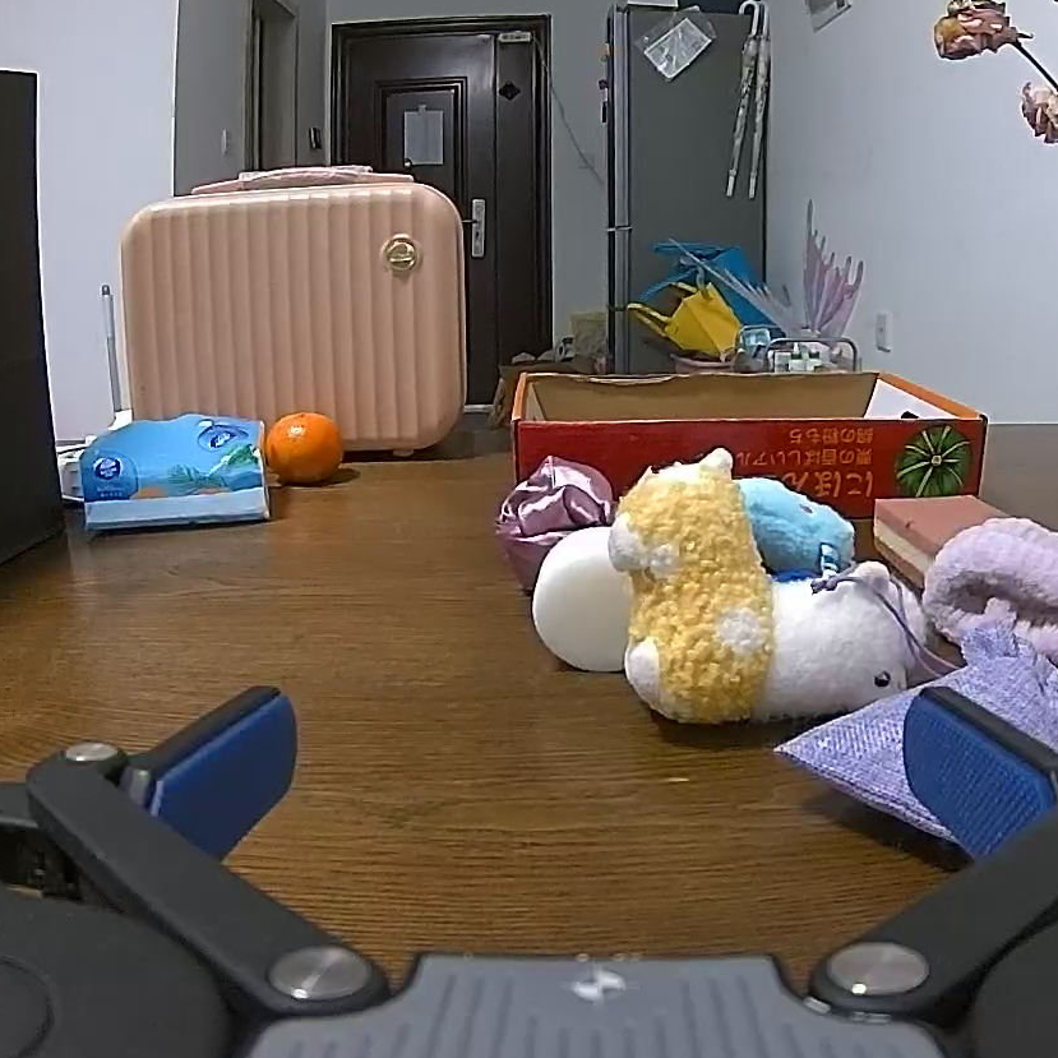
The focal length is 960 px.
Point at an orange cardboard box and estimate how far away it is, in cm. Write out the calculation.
Location: (845, 439)
Edge pixels: (514, 447), (983, 447)
Apparent size = 983 - 514 = 469 px
Physical size ≈ 32.3 cm
Depth = focal length * physical size / apparent size = 960 * 32.3 / 469 = 66.1 cm
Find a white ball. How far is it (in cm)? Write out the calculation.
Location: (582, 600)
Edge pixels: (582, 529), (582, 669)
Apparent size = 669 - 529 = 140 px
Physical size ≈ 6.2 cm
Depth = focal length * physical size / apparent size = 960 * 6.2 / 140 = 42.5 cm
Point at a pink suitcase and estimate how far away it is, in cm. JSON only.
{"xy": [271, 300], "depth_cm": 76.8}
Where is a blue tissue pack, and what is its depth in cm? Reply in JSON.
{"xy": [149, 474], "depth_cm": 59.7}
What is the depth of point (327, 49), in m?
4.642
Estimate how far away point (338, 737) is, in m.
0.359
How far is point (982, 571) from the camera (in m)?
0.415
